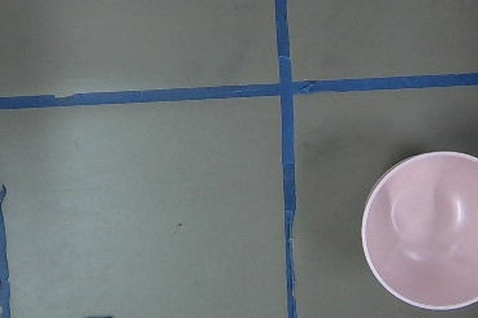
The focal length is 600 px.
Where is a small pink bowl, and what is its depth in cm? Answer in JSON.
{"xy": [443, 213], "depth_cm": 49.9}
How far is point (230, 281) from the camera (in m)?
0.511
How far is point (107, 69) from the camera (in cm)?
49.4
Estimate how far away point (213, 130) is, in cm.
49.8
